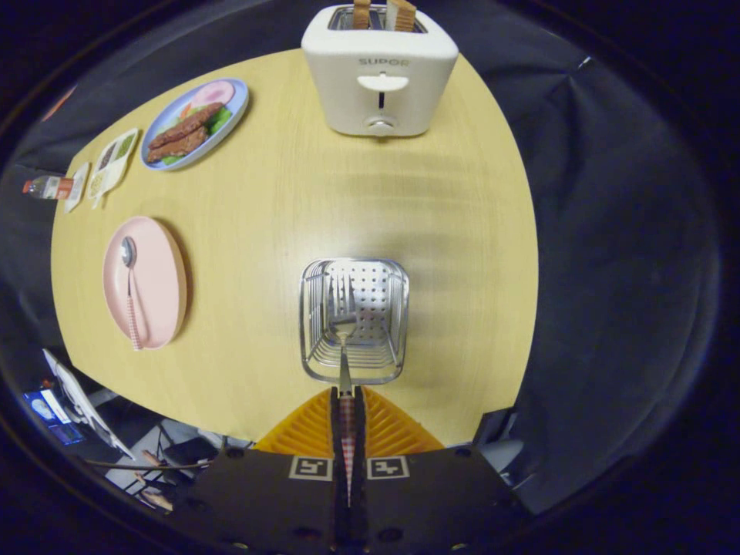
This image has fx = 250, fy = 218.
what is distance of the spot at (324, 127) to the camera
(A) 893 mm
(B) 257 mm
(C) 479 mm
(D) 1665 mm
(B)
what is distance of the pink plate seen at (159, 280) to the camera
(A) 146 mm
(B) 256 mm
(B)
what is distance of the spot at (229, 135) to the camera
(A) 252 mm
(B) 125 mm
(A)
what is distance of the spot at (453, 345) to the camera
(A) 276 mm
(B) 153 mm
(A)
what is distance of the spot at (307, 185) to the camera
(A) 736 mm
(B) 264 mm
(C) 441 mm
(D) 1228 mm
(B)
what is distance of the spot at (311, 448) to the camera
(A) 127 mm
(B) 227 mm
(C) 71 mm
(C)
